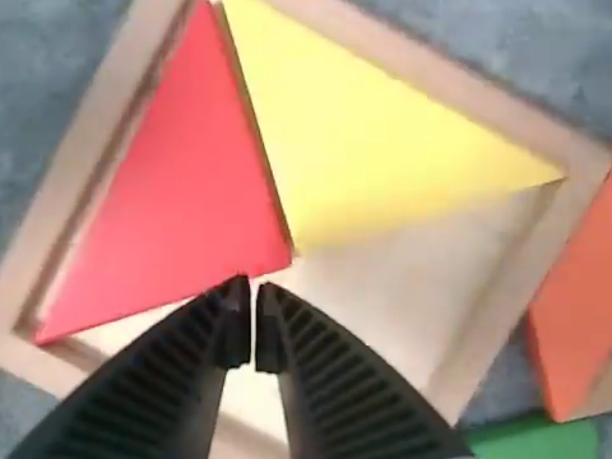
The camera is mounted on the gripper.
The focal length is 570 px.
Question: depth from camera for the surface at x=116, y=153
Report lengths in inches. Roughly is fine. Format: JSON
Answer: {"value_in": 6}

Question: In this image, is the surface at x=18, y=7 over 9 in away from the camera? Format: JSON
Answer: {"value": false}

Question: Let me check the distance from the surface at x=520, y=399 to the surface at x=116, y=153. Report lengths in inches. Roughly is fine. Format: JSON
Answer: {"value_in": 5}

